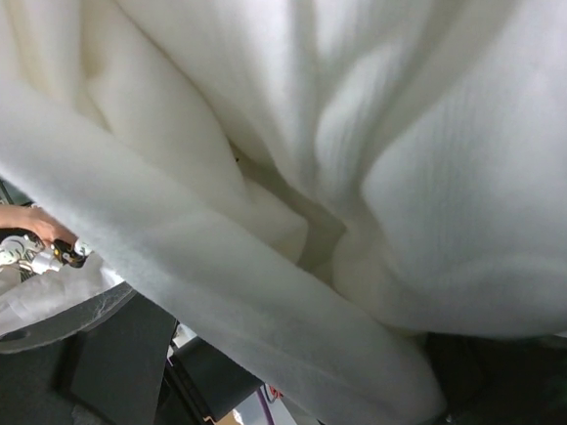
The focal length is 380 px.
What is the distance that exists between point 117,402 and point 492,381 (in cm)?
8.0

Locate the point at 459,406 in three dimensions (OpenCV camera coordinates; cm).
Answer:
(3.2, 3.6, 7.1)

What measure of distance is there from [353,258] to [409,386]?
0.087 feet

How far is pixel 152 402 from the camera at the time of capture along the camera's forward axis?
114 millimetres

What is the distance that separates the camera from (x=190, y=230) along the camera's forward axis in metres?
0.063

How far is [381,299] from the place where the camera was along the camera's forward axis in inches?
2.76

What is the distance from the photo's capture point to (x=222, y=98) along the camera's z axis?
7.2cm

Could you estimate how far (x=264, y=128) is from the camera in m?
0.071

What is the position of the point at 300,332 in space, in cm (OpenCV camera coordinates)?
(0.3, 2.1, 6.6)

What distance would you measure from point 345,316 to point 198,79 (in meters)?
0.051

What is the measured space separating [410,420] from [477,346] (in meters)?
0.022

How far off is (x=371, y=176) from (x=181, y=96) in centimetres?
3.8

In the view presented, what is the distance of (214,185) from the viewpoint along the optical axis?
0.233 ft

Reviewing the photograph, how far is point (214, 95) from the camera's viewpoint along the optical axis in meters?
0.072

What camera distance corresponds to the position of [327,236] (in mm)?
77

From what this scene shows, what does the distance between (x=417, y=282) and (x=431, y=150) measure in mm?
23

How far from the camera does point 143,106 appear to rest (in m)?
0.068

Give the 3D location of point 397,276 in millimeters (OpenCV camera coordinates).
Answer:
(20, 11, 68)
